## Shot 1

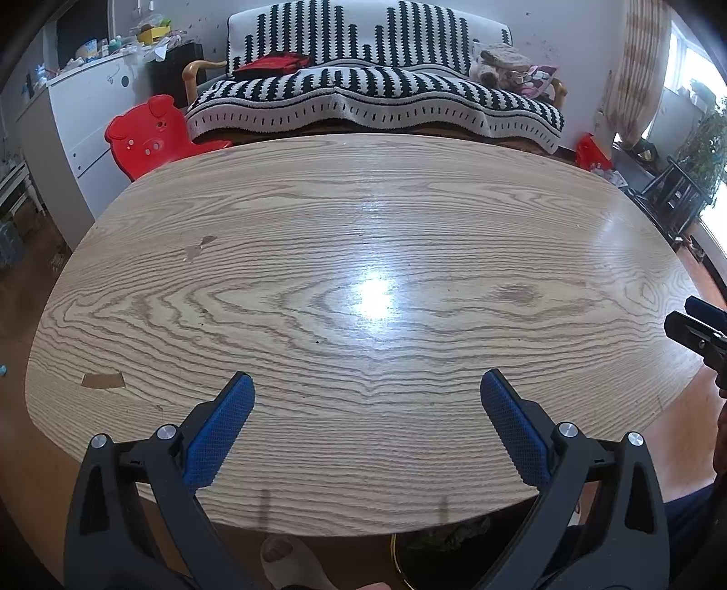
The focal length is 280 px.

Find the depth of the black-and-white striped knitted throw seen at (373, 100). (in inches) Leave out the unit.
32.4
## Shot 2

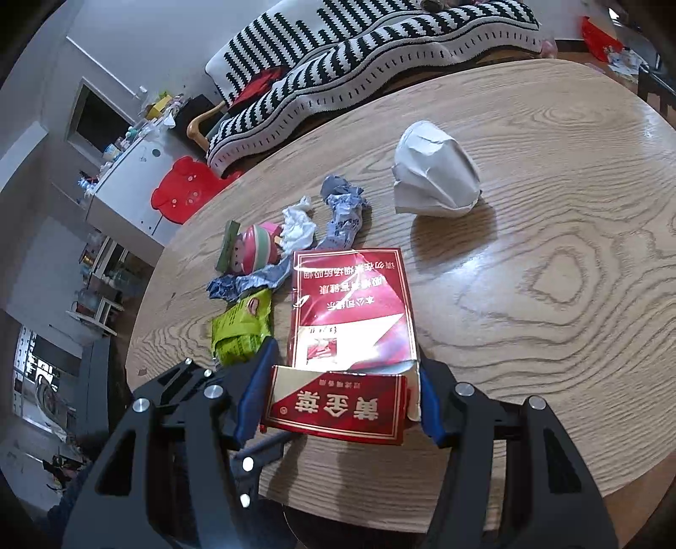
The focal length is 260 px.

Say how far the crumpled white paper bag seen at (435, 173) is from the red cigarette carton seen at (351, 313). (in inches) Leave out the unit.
4.2
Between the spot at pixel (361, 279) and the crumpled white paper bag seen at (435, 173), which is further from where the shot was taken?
crumpled white paper bag seen at (435, 173)
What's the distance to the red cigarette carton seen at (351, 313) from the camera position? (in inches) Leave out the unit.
4.6
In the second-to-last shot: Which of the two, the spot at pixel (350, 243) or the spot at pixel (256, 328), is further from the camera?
spot at pixel (350, 243)
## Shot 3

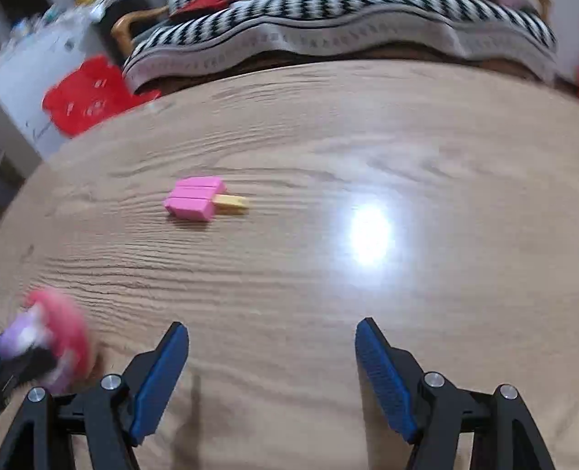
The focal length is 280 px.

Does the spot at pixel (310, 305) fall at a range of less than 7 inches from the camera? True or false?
True.
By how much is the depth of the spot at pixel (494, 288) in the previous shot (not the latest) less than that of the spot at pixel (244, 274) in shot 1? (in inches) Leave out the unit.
3.5
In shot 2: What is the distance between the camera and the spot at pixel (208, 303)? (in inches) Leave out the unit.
13.6
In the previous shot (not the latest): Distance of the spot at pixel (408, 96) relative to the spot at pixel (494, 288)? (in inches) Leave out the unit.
13.6
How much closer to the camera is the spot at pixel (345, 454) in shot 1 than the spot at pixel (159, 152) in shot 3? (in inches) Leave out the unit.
4.1
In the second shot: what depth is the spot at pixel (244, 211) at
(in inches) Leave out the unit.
16.6
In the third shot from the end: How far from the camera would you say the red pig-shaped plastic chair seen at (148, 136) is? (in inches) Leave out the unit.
25.6
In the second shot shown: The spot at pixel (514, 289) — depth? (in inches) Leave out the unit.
5.5
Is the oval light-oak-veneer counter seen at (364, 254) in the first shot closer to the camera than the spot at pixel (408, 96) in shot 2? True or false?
True.
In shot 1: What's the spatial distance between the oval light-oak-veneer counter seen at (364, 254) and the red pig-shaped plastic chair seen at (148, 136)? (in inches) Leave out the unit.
39.9
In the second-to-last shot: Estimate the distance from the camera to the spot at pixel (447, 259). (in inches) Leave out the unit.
7.0
